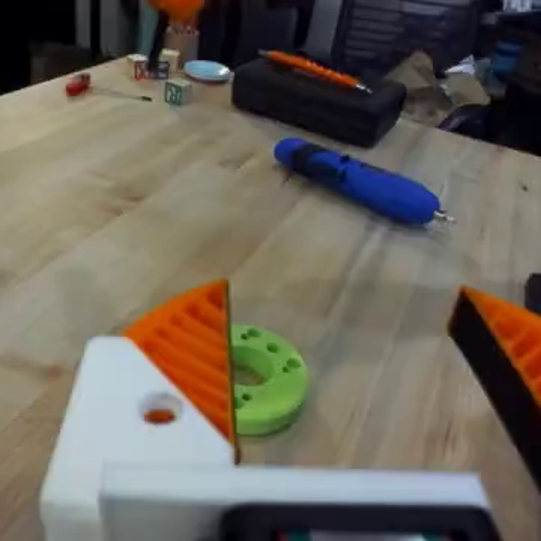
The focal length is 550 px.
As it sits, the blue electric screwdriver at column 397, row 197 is 4.1 centimetres tall.
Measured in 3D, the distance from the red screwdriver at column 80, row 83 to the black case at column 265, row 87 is 27.3 centimetres.
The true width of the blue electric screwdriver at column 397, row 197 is 4.0 centimetres.
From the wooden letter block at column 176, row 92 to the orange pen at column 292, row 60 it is 18.0 centimetres.
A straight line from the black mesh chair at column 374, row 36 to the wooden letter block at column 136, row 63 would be 97.3 centimetres long.
